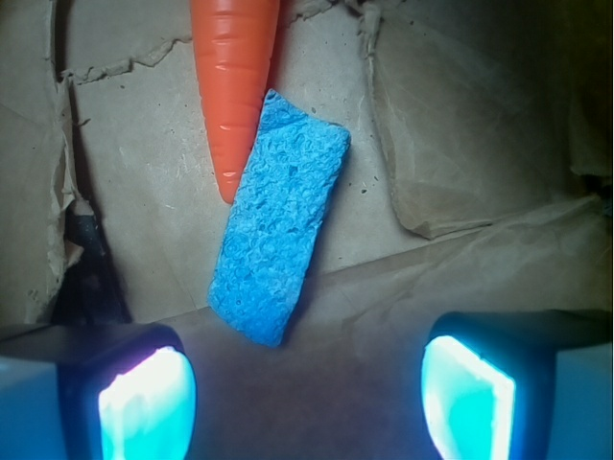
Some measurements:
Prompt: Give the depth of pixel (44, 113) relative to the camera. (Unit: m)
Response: 0.109 meters.

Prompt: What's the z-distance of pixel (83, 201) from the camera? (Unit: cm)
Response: 10.3 centimeters.

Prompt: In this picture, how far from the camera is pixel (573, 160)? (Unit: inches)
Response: 3.7 inches.

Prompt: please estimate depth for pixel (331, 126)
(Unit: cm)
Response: 8.8 centimeters.

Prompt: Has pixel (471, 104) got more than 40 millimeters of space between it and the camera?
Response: Yes.

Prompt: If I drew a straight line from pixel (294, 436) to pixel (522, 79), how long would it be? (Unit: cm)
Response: 14.4 centimeters.

